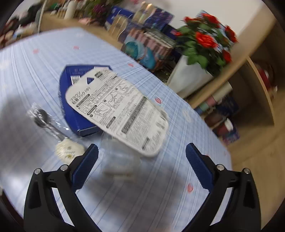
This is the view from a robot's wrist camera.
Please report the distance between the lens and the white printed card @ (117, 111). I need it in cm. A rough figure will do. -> approximately 16 centimeters
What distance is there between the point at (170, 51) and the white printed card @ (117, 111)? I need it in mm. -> approximately 437 millimeters
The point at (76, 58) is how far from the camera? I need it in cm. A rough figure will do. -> approximately 26 centimeters
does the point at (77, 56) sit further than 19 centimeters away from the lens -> yes
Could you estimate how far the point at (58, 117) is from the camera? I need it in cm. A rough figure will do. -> approximately 15 centimeters
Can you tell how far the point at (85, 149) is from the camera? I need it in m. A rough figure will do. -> approximately 0.16 meters
